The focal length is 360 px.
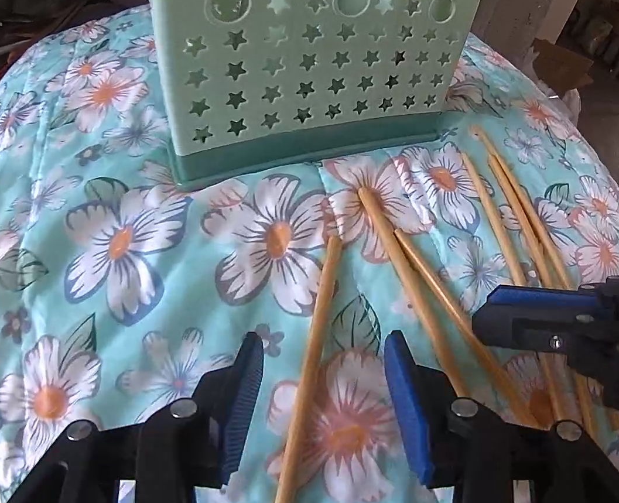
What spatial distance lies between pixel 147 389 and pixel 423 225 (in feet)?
0.532

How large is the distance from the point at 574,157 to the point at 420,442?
0.304 metres

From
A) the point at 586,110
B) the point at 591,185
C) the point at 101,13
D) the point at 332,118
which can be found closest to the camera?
the point at 332,118

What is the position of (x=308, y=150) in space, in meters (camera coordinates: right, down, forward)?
(-0.001, -0.059, 0.205)

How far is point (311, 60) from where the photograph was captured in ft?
0.532

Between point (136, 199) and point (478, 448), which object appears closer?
point (478, 448)

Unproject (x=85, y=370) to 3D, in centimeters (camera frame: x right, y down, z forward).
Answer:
(-9.8, 5.2, 12.9)

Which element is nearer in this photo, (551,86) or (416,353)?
(416,353)

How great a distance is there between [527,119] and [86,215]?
1.144 feet

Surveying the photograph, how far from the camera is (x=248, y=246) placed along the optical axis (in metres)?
0.172

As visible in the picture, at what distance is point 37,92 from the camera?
21.6 cm

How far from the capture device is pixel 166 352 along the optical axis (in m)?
0.141

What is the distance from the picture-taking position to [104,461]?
0.211 ft

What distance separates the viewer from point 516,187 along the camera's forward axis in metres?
0.216

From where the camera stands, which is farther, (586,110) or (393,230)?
(586,110)

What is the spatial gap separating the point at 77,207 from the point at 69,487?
0.155 m

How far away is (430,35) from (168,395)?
0.746ft

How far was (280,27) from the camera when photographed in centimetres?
14.1

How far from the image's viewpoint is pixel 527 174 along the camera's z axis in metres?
0.230

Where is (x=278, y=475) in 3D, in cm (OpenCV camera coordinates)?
(-1.3, 8.6, 11.9)

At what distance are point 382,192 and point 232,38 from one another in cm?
11.6

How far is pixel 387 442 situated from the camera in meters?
0.131

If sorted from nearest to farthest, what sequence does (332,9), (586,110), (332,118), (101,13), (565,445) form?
(565,445) < (332,9) < (332,118) < (101,13) < (586,110)
